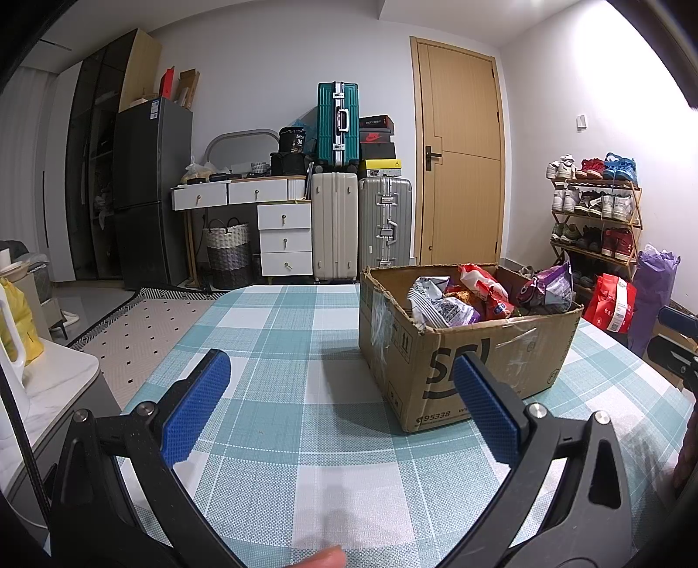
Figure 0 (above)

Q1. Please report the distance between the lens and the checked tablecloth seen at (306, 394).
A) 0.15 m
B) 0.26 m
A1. B

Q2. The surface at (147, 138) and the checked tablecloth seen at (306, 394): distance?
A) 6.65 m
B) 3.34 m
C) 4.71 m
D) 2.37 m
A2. D

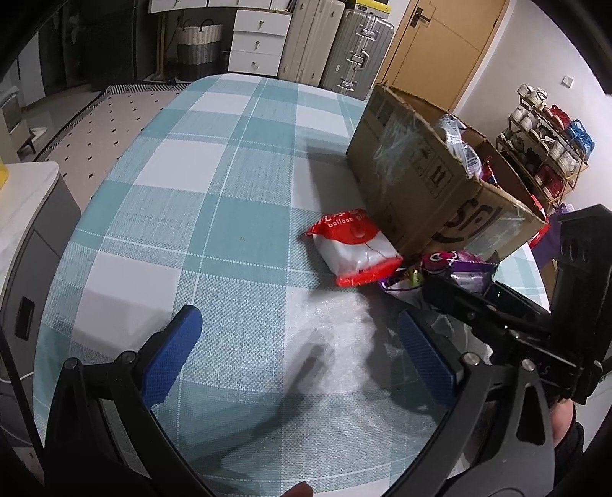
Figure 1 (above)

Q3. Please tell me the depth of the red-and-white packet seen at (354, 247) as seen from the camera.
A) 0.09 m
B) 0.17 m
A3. B

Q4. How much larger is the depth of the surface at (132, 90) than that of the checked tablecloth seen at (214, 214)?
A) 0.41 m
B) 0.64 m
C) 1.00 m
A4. C

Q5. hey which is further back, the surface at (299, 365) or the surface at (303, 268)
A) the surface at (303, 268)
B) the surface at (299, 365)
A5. A

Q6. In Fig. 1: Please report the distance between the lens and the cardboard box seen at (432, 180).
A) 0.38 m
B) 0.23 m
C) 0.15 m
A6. C

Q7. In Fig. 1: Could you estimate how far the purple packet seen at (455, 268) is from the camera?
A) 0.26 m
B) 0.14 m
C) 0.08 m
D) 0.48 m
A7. B

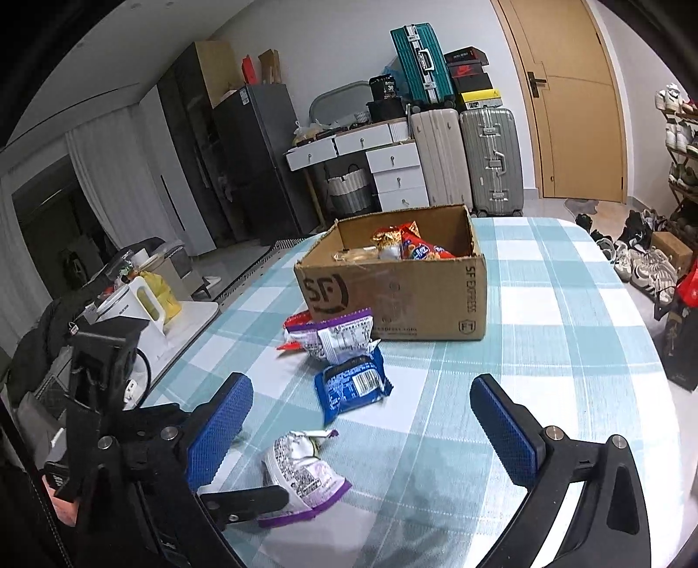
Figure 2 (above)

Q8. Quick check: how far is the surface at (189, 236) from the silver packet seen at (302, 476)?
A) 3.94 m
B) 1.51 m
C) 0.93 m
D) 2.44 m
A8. A

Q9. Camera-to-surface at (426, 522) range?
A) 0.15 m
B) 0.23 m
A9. A

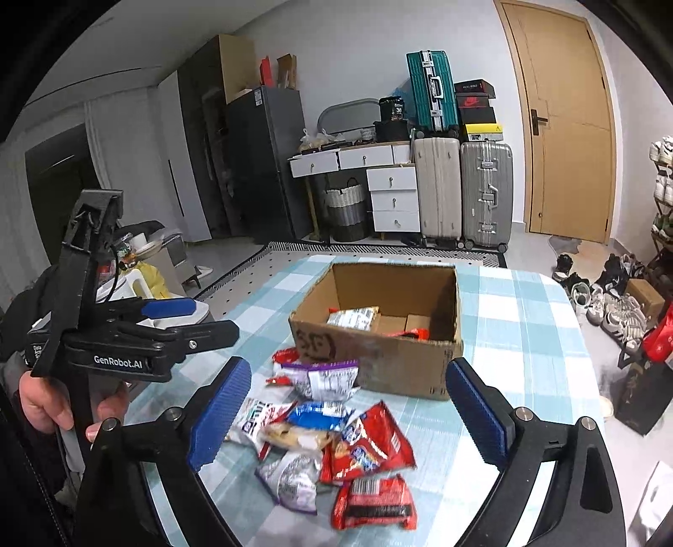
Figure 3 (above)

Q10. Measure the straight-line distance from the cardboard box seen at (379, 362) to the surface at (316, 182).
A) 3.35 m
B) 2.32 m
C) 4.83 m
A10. B

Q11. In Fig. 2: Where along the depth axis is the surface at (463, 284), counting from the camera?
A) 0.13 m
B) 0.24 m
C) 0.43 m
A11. B

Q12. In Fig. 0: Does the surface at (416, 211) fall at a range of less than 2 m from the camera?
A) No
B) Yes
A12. A

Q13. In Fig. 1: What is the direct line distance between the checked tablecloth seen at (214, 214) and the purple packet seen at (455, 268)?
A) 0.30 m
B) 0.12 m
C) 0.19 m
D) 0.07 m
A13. C

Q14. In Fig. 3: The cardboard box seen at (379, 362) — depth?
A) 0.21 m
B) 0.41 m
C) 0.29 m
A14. C

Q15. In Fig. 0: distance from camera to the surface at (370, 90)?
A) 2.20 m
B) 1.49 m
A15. A

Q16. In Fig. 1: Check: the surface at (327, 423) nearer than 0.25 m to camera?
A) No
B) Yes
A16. B

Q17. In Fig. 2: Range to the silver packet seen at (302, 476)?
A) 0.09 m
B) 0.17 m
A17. B

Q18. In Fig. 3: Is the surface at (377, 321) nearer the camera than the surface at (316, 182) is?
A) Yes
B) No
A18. A

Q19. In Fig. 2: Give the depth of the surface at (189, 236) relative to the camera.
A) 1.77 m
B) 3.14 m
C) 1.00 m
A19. B

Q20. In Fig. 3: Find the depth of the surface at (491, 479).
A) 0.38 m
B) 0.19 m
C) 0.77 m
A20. B

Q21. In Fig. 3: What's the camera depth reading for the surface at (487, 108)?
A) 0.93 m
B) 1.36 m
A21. B

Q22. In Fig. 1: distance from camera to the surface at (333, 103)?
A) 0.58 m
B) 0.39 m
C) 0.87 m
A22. B

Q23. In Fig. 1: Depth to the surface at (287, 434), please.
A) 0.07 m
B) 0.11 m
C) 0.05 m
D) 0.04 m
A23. B

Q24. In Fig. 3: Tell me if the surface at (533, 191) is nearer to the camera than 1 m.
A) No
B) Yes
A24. A

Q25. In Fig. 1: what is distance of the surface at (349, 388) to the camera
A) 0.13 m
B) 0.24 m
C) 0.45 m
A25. A

